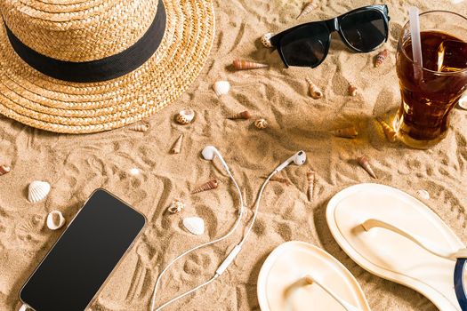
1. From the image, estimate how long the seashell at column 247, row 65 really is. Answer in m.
0.042 m
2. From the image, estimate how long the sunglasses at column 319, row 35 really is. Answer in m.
0.140 m
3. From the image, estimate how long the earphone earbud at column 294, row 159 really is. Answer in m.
0.039 m
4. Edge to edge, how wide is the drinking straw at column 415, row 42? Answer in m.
0.009 m
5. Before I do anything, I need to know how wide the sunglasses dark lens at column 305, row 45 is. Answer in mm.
60 mm
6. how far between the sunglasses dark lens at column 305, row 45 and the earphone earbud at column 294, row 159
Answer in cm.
15.5 cm
